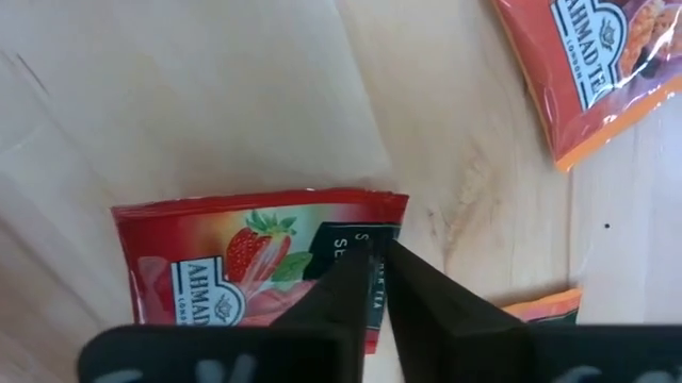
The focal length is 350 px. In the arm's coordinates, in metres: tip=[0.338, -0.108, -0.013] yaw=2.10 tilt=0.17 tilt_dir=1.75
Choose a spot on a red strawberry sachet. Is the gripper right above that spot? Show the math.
Red strawberry sachet: pixel (250, 270)
Spot straight below the gripper: (378, 253)
Error right in the picture ≈ -0.038 m
Error up in the picture ≈ 0.006 m (measured parallel to the ground, though from here the point appears below the landing spot)
Picture right, in the arm's axes = (cos(yaw), sin(yaw)) = (cos(2.10), sin(2.10)) = (-0.505, 0.863)
Picture up, in the arm's axes = (-sin(yaw), cos(yaw)) = (-0.863, -0.505)
Move = error right × picture right + error up × picture up = -0.038 × (-0.505, 0.863) + 0.006 × (-0.863, -0.505) = (0.014, -0.036) m
Goal = tip + move = (0.338, -0.108) + (0.014, -0.036) = (0.352, -0.144) m
Length of the move = √(0.014² + (-0.036)²) = 0.039 m
Lined up (within 0.02 m)? 0.039 ≥ 0.02, so no
